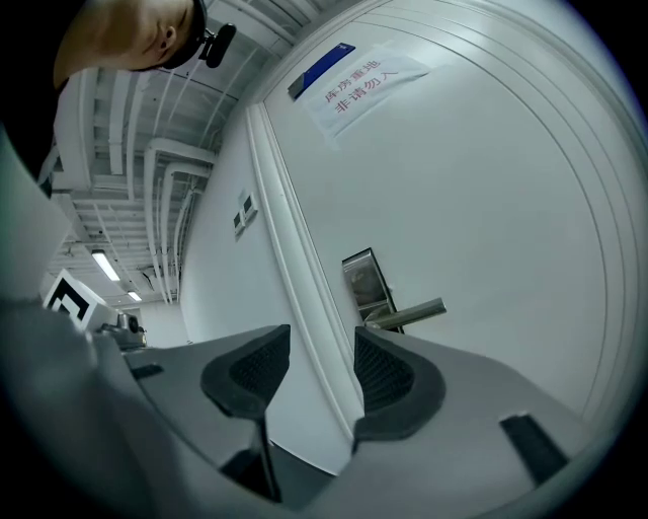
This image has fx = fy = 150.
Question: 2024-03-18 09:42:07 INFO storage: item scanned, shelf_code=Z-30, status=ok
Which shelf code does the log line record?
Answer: The log line records shelf code Z-30.

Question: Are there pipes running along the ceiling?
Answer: Yes, several pipes run along the ceiling.

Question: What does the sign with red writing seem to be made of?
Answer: White paper

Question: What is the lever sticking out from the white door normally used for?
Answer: It is normally used to unlatch and open the door.

Question: Using depth, how far is the plate at (365, 280) from the surface at (346, 153) (cm)? No need to be exact. Leave out the unit.
Answer: 28

Question: Not the pixel distance, the real one: how far is the surface at (346, 366) from the surface at (287, 317) (cm)? No need to be exact. Leave out the unit.
Answer: 22

